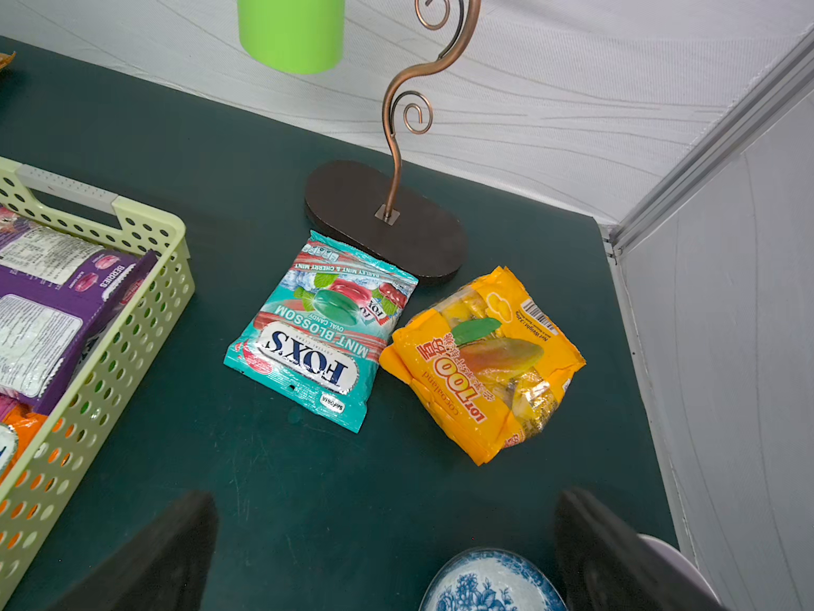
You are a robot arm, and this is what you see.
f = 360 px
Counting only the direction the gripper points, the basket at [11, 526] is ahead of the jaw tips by 2.8 in.
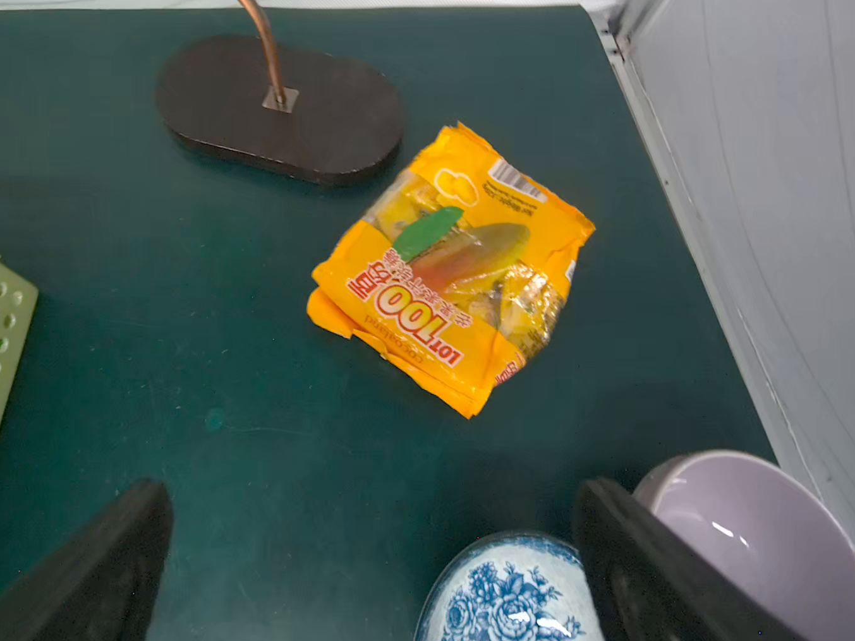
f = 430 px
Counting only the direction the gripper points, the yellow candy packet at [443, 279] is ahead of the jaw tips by 7.4 in.
